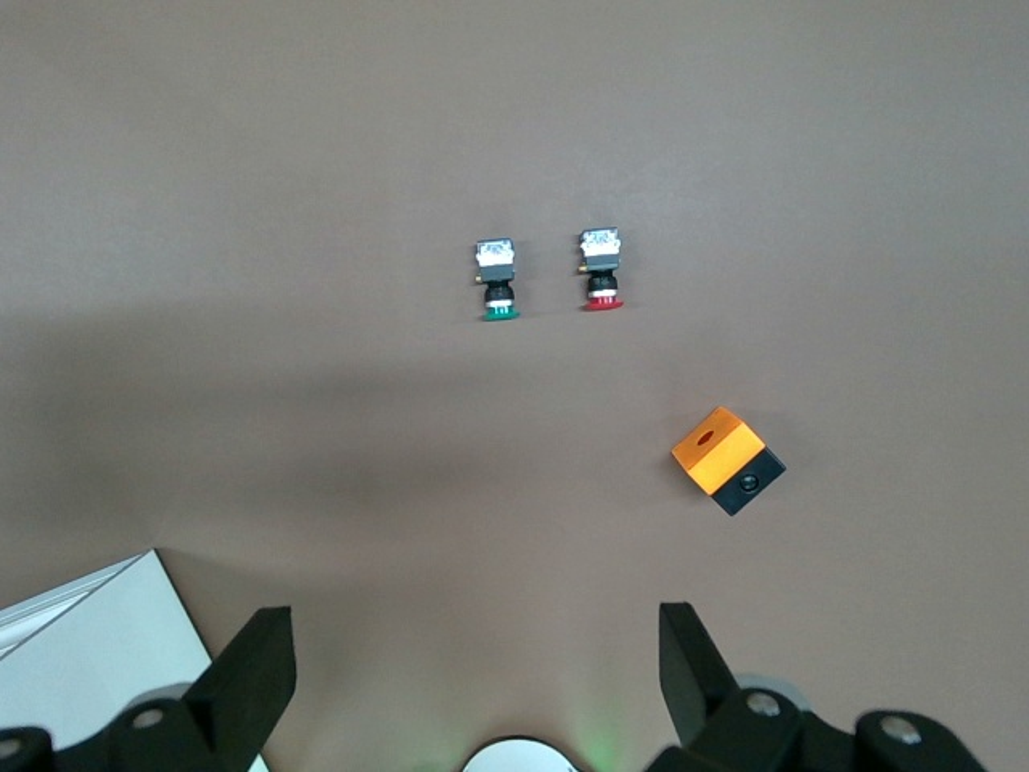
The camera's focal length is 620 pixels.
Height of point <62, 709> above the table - 19.6 centimeters.
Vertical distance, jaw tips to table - 49.6 centimeters.
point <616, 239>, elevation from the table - 2.6 centimeters.
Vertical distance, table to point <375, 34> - 0.0 centimeters.
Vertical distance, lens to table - 64.5 centimeters.
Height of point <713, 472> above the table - 7.7 centimeters.
